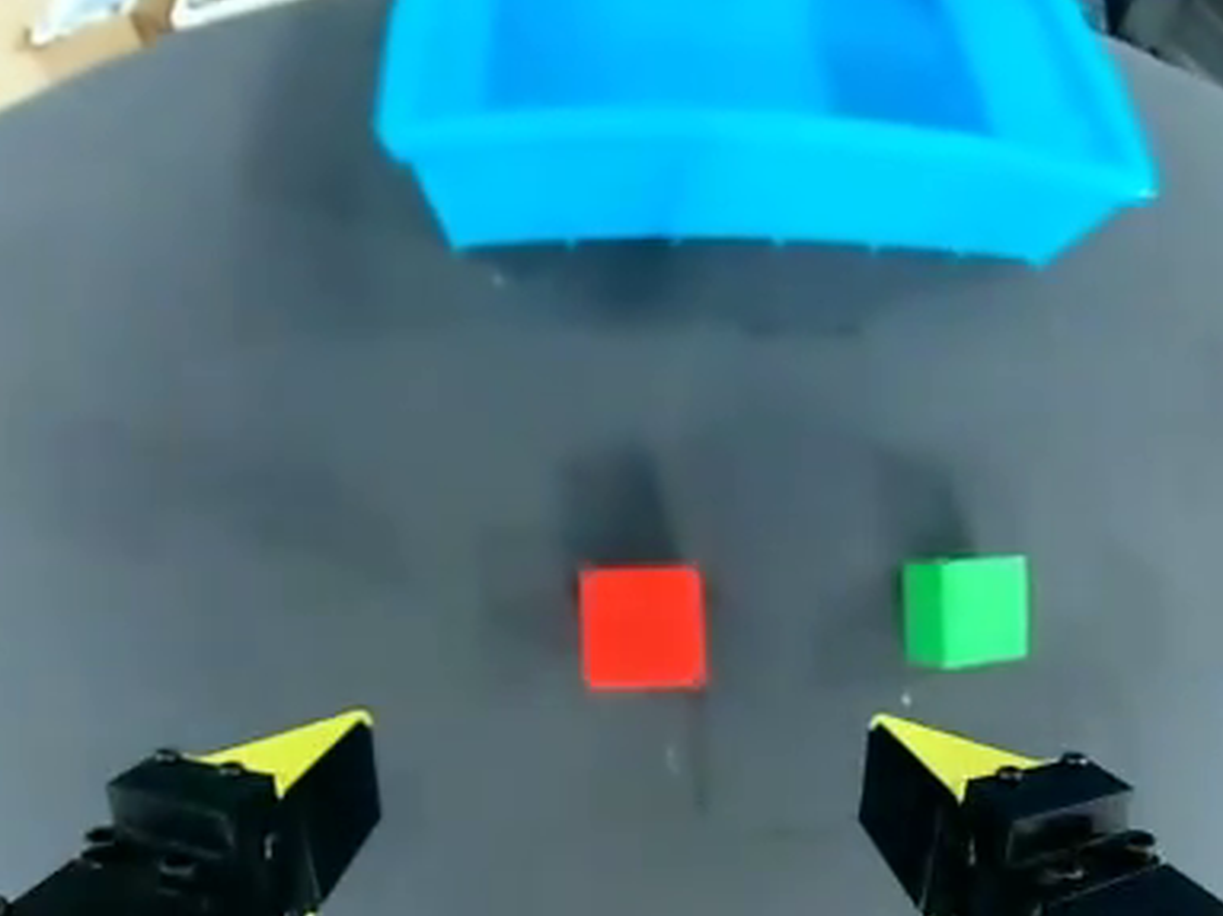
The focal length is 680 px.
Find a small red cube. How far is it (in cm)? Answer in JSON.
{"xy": [637, 614], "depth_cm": 16.8}
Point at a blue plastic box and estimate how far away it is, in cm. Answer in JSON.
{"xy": [672, 30], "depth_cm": 22.4}
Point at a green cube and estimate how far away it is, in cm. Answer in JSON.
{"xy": [962, 604], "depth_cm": 17.1}
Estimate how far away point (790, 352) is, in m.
0.209
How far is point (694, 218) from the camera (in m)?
0.198
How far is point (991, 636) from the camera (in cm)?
17.0
